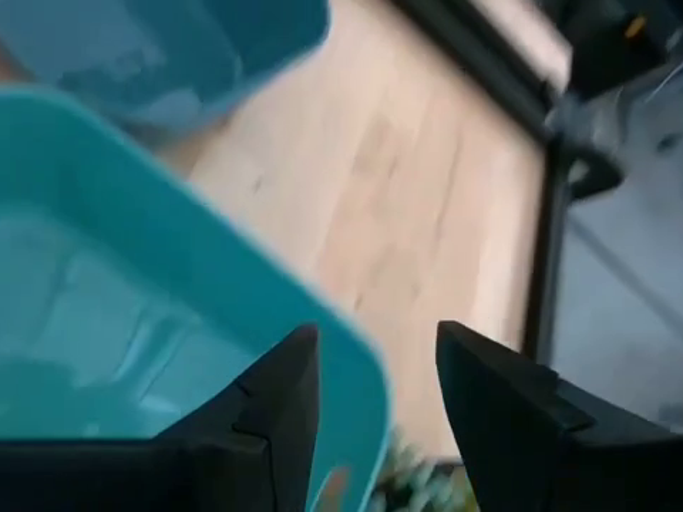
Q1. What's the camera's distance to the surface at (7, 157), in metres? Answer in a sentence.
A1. The surface at (7, 157) lies at roughly 0.170 m from the camera.

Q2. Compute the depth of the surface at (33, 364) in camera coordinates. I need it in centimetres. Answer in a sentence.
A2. From the lens, the surface at (33, 364) is about 19.5 cm away.

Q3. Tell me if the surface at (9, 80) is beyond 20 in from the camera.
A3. no

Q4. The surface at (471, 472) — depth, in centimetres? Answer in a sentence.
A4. The range from the camera to the surface at (471, 472) is 8.1 cm.

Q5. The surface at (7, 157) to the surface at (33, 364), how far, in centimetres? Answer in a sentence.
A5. From the surface at (7, 157) to the surface at (33, 364) it is 8.8 cm.

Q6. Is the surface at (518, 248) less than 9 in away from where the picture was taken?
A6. no

